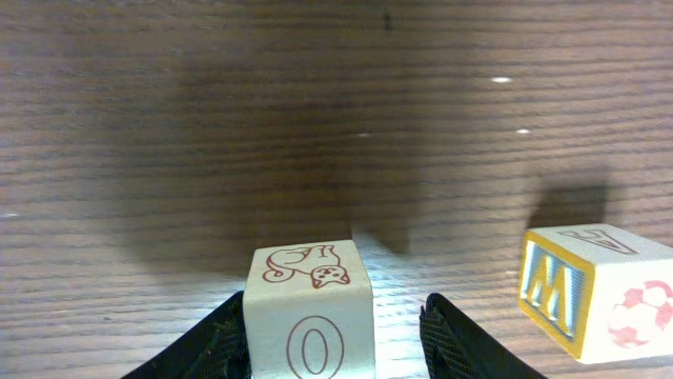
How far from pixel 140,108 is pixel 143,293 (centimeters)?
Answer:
5.5 cm
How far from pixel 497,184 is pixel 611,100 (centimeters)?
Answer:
4.4 cm
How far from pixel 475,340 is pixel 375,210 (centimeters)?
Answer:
4.8 cm
